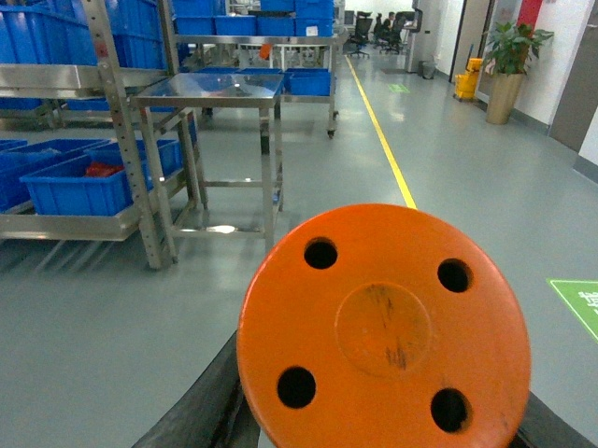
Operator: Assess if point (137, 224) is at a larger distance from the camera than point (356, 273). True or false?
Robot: True.
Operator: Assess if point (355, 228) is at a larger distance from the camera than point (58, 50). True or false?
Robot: False.
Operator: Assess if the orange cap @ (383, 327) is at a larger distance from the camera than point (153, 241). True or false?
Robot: False.
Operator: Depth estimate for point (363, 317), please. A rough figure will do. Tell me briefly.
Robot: The depth at point (363, 317) is 8 cm.
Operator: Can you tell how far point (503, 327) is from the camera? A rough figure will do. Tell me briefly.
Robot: In camera coordinates, point (503, 327) has a depth of 7 cm.
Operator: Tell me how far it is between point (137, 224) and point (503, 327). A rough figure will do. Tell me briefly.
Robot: Point (137, 224) and point (503, 327) are 169 cm apart.
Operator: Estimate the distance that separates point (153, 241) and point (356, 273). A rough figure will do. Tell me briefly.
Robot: The 3D distance between point (153, 241) and point (356, 273) comes to 171 cm.
